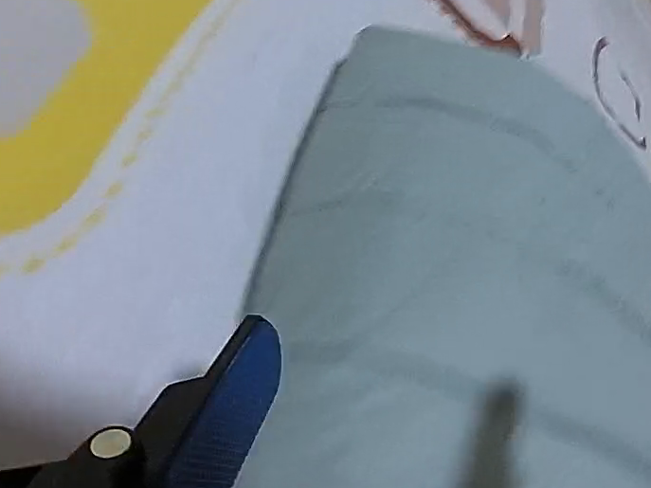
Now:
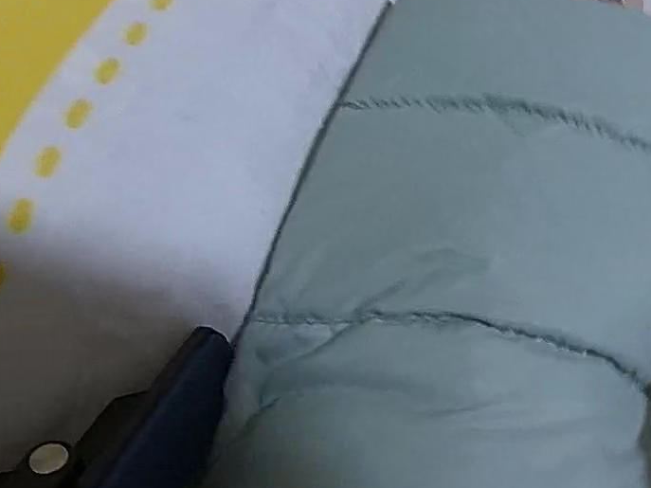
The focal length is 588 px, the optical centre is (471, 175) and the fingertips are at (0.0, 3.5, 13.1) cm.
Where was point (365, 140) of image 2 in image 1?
[332, 163]
